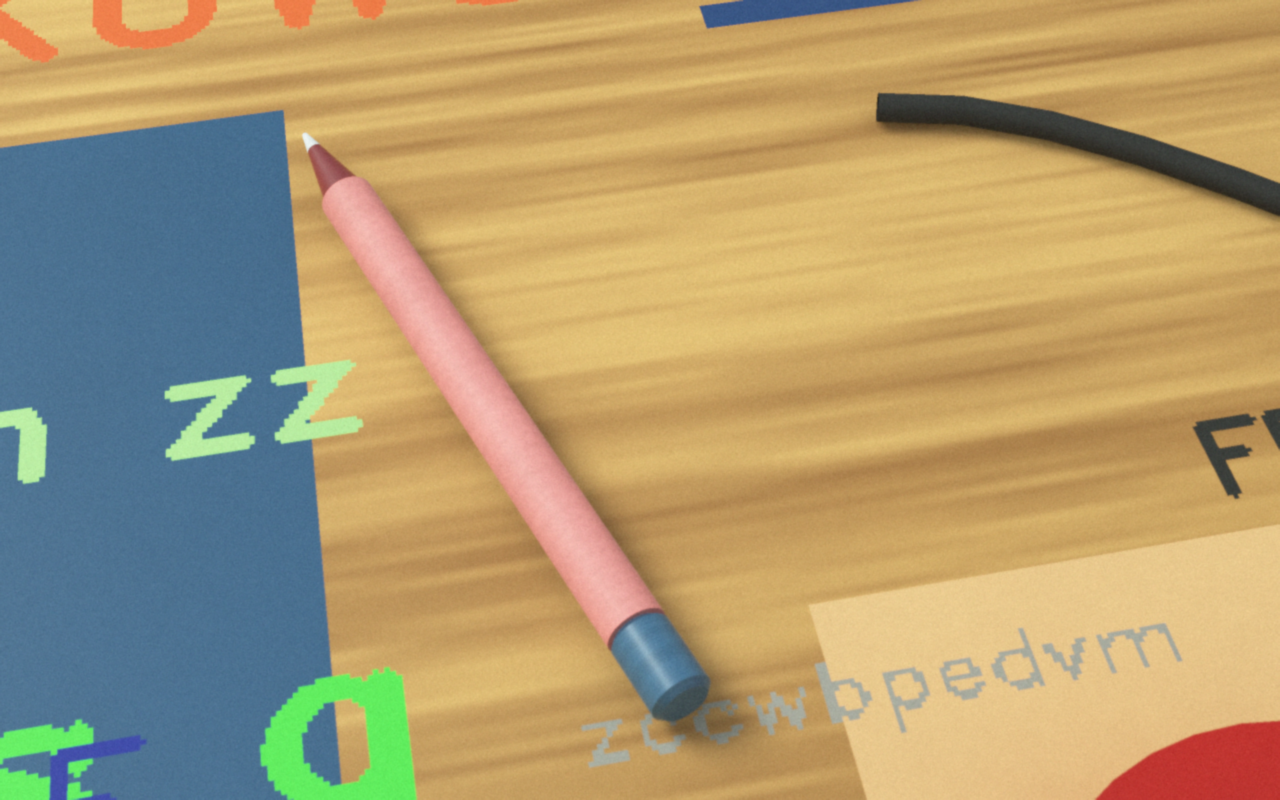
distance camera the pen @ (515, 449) 23.9 cm
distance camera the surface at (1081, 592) 23.3 cm
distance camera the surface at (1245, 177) 27.8 cm
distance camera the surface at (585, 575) 22.6 cm
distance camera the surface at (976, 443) 25.0 cm
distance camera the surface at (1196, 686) 22.3 cm
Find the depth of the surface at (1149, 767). 19.5 cm
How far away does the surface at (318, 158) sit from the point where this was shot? 28.2 cm
